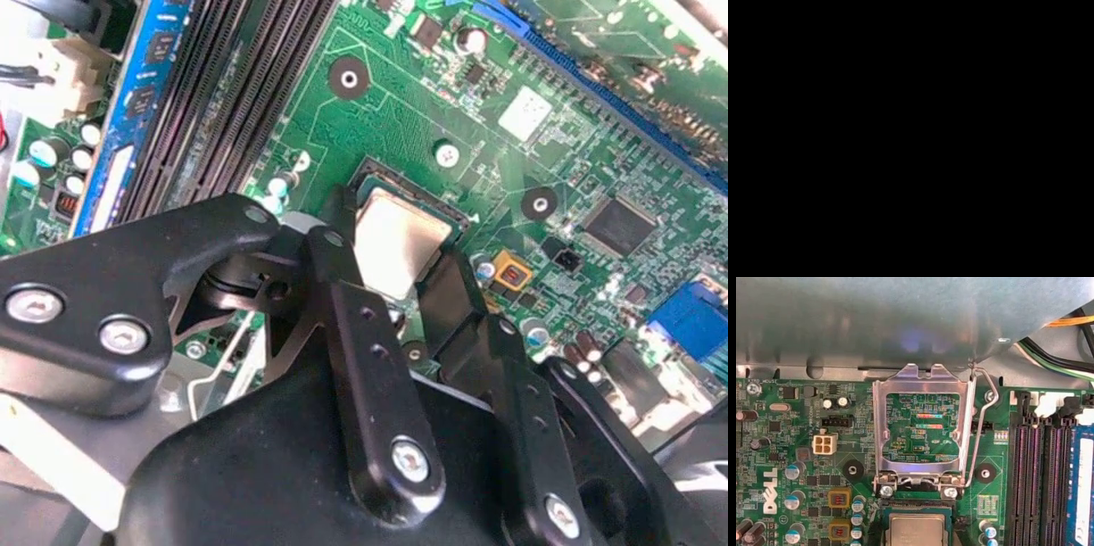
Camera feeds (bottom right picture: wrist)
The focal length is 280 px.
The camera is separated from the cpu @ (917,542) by 14.9 centimetres.
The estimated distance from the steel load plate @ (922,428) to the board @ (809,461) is 6.6 centimetres.
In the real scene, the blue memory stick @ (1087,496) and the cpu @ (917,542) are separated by 8.9 centimetres, point to point.
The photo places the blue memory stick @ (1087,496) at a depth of 14.2 centimetres.
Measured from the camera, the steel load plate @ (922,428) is 16.0 centimetres away.
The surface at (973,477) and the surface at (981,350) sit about 8.1 centimetres from each other.
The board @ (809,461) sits 15.4 centimetres from the camera.
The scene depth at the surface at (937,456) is 16.0 centimetres.
